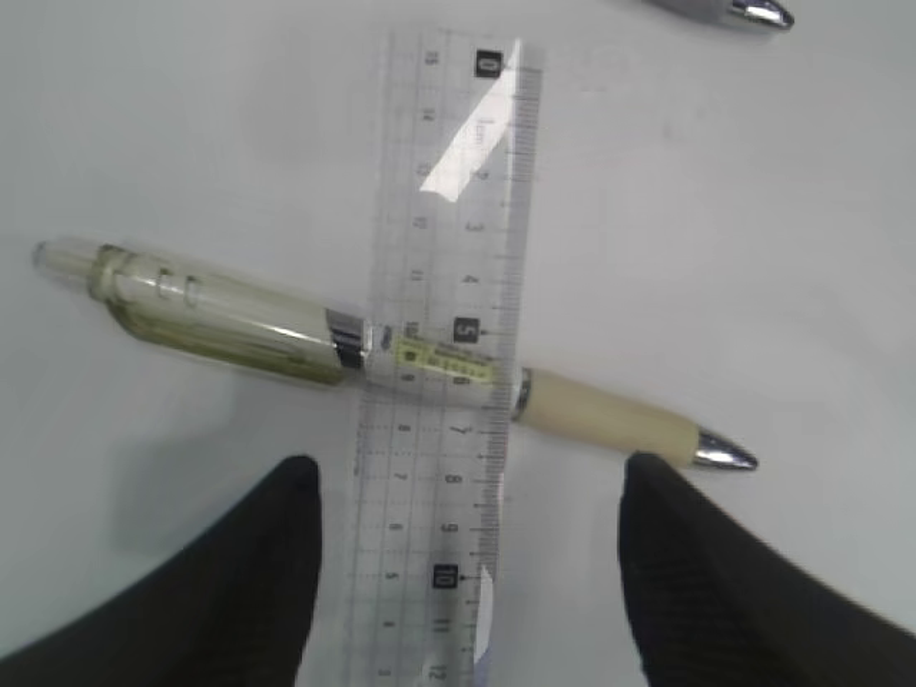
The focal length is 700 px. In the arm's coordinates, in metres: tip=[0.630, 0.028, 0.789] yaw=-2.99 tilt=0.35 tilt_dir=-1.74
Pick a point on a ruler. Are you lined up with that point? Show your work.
Ruler: at (463, 93)
Spot straight below the gripper: (460, 473)
Gap right in the image ≈ -0.001 m
Gap up in the image ≈ 0.074 m
Image right, in the arm's axes = (cos(yaw), sin(yaw)) = (cos(-2.99), sin(-2.99)) = (-0.989, -0.151)
Image up, in the arm's axes = (-sin(yaw), cos(yaw)) = (0.151, -0.989)
Move = gap right × image right + gap up × image up = -0.001 × (-0.989, -0.151) + 0.074 × (0.151, -0.989) = (0.012, -0.073) m
Target = tip + move = (0.630, 0.028) + (0.012, -0.073) = (0.642, -0.045) m
Distance to move = √(0.012² + (-0.073)²) = 0.074 m
Lined up (within 0.02 m)? 0.074 ≥ 0.02, so no
